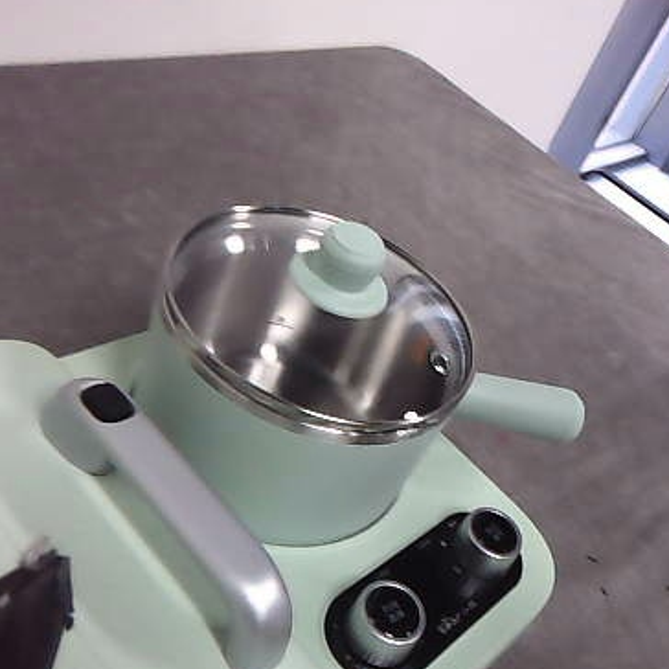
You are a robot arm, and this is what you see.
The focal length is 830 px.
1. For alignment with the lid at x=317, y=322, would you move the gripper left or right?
left
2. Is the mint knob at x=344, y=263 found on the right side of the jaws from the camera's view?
no
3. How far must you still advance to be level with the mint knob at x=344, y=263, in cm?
26.8
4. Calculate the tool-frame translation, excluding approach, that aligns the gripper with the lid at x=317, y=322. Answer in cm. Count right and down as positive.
[-3.0, 3.9]
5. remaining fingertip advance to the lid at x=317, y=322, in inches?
10.0
